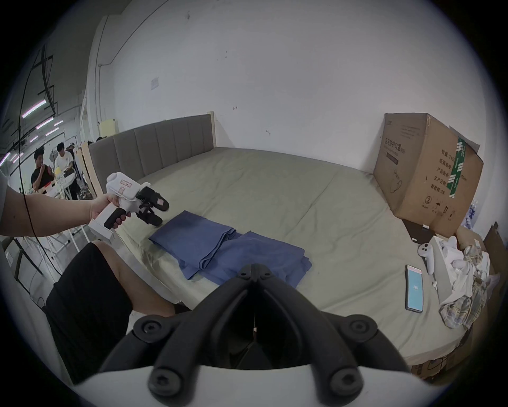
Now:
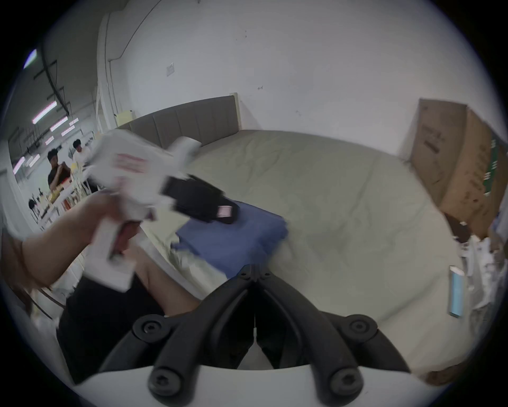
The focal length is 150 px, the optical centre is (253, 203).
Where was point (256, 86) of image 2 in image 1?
[231, 106]
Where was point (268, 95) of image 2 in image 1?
[241, 115]
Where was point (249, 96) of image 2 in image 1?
[224, 115]
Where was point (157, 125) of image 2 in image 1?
[137, 140]
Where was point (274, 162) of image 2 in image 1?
[238, 178]
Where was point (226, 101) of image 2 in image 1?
[203, 119]
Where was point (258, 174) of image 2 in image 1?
[222, 189]
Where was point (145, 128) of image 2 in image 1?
[127, 142]
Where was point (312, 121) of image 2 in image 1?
[280, 140]
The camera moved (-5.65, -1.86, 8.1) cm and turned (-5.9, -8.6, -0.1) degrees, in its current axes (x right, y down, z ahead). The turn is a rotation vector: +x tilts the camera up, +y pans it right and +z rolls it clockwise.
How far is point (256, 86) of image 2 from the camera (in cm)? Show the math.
In image 1: (231, 106)
Lens distortion: too large to triangulate
Depth ≈ 103.2 cm
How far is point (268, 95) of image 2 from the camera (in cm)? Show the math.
In image 1: (241, 115)
Lens distortion: too large to triangulate
Depth ≈ 103.5 cm
